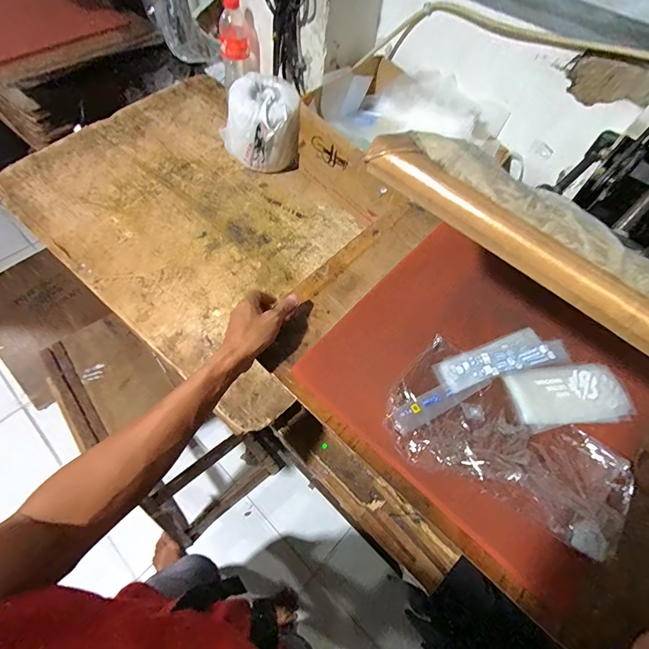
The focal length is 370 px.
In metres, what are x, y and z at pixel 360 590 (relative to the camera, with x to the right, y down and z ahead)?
(0.119, 0.871, 1.202)

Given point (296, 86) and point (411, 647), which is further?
point (411, 647)

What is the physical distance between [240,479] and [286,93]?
1.21 meters

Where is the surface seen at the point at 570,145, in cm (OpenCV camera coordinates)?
(45.8, -33.4, 68.4)

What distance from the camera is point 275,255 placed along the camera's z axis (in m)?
0.79

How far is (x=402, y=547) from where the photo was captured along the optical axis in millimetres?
591

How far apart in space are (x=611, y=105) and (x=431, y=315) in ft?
1.59

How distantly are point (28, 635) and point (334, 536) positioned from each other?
1176 mm

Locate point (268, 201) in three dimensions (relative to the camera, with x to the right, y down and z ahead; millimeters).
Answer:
(-130, -287, 854)

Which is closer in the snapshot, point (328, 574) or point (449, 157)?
point (449, 157)

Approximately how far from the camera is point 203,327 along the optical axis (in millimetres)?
693

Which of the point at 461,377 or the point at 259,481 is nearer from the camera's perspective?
the point at 461,377

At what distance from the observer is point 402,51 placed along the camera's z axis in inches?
31.31

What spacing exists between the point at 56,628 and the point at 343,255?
518mm

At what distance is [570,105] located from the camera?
25.67 inches

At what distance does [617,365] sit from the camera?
0.51 m

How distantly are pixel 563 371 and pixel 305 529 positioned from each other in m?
1.11

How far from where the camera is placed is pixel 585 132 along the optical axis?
65.7 cm

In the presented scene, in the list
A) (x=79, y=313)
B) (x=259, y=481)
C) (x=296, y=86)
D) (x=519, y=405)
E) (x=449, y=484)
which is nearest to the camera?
(x=449, y=484)

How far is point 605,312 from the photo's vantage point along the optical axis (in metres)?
0.23

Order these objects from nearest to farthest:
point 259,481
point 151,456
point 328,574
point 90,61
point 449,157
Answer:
point 449,157 → point 151,456 → point 90,61 → point 328,574 → point 259,481

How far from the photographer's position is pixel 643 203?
354 mm

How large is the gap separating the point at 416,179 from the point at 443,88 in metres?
0.66
